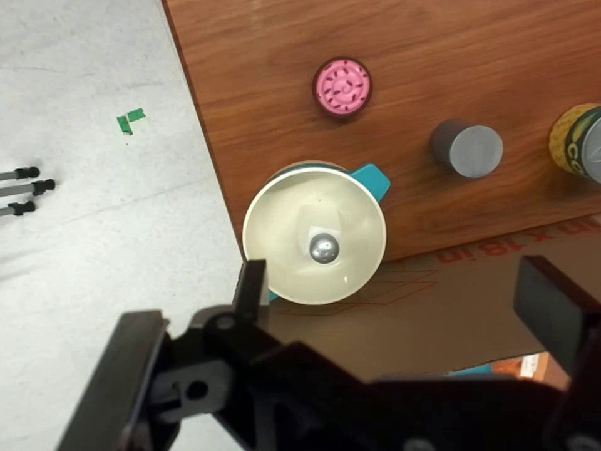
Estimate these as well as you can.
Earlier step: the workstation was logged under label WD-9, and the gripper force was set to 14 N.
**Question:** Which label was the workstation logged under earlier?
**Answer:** The workstation was logged under label WD-9.

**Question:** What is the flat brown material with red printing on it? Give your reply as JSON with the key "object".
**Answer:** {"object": "cardboard"}

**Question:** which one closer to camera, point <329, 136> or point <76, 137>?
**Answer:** Point <329, 136>

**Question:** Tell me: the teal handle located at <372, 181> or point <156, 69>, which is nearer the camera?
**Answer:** The teal handle located at <372, 181>

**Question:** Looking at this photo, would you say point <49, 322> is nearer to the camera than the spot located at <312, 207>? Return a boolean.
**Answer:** False

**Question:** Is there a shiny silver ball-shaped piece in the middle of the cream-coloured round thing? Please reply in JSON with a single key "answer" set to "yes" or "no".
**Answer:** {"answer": "yes"}

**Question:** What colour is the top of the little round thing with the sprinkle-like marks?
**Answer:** It is pink.

